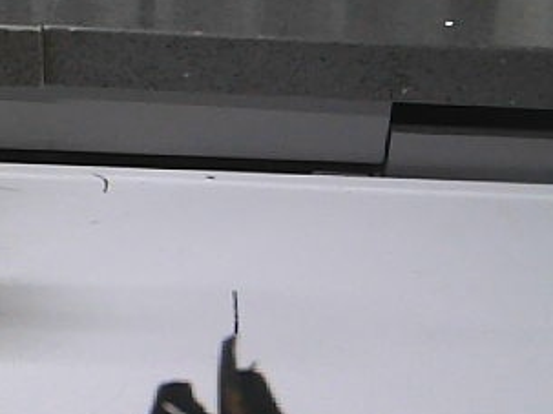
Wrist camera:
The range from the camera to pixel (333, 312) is forty-six centimetres.
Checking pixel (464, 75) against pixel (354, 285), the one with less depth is pixel (354, 285).
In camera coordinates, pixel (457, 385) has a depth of forty-two centimetres.
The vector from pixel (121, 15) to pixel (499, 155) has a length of twenty-seven centimetres.
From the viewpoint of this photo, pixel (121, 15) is fifty-eight centimetres away.
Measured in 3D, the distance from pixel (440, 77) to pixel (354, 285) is sixteen centimetres.
